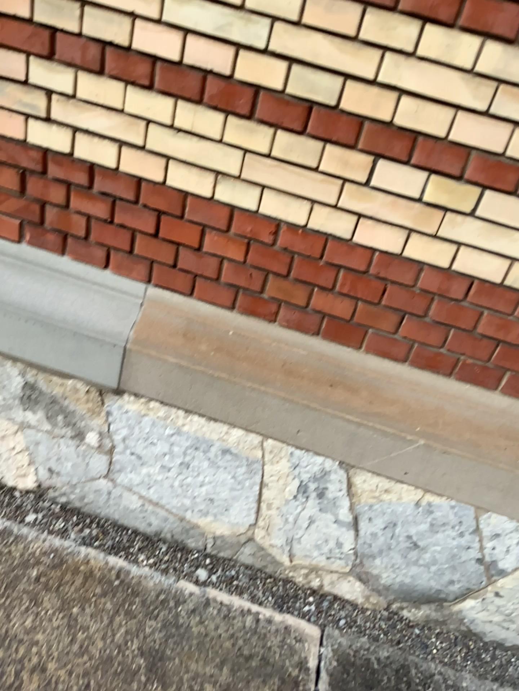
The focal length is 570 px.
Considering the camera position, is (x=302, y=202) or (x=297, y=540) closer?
(x=302, y=202)

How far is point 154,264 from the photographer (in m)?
1.57

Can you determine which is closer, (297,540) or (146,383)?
(146,383)

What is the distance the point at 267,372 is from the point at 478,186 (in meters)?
0.71

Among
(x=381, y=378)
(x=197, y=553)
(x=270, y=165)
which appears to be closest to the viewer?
(x=270, y=165)

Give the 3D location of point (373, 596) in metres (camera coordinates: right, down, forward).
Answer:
(0.37, 0.84, 1.84)

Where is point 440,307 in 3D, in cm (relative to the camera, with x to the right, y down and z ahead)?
(47, -8, 147)

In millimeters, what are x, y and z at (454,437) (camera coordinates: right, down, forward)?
(530, 270, 1542)

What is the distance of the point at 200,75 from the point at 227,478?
112cm

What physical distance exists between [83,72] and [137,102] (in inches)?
5.8

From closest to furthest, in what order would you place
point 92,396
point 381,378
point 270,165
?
point 270,165, point 381,378, point 92,396

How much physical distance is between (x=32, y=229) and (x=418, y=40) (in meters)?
1.11

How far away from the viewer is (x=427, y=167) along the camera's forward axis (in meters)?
1.31

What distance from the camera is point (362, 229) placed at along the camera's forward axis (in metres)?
1.41

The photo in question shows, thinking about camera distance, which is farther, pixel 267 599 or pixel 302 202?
pixel 267 599

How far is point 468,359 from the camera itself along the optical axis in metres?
1.52

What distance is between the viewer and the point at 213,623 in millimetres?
1691

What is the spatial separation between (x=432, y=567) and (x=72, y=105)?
1.66 meters

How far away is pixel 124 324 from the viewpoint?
1612 mm

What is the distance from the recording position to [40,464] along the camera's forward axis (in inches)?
73.9

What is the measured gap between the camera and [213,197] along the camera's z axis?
1.45m

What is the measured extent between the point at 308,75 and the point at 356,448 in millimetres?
964

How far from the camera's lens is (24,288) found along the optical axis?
64.2 inches
